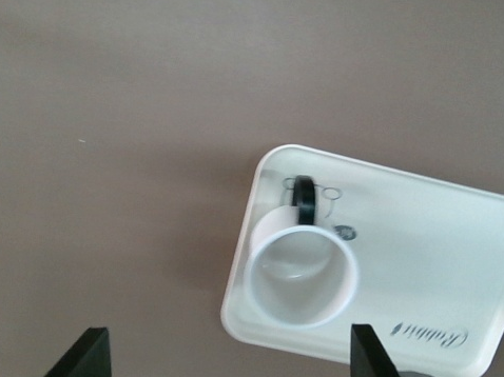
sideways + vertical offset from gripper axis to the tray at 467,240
231 millimeters right; 25 millimeters down

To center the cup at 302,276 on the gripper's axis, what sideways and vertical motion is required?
55 millimeters right; 60 millimeters down

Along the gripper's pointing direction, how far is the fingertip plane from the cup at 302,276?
254 millimeters

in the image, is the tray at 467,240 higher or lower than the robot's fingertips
higher

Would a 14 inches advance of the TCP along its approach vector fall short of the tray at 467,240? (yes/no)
no

